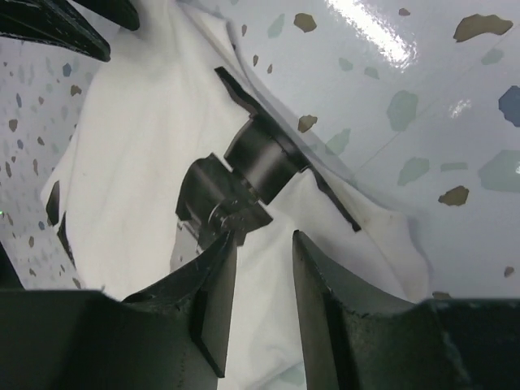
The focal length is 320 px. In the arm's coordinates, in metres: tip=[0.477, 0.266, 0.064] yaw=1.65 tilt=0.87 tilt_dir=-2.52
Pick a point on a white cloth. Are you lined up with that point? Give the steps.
White cloth: at (159, 111)
Spot straight below the gripper: (293, 225)
Offset right in the image ≈ -0.097 m
Offset up in the image ≈ 0.065 m
Image right, in the arm's axes = (cos(yaw), sin(yaw)) = (cos(1.65), sin(1.65)) = (-0.079, 0.997)
Image up, in the arm's axes = (-sin(yaw), cos(yaw)) = (-0.997, -0.079)
Move = offset right · image right + offset up · image up = -0.097 · (-0.079, 0.997) + 0.065 · (-0.997, -0.079) = (-0.057, -0.102) m
Target = tip + move = (0.477, 0.266) + (-0.057, -0.102) = (0.420, 0.164) m
Distance to move = √((-0.057)² + (-0.102)²) = 0.117 m
Lined up (within 0.02 m)? 0.117 ≥ 0.02, so no
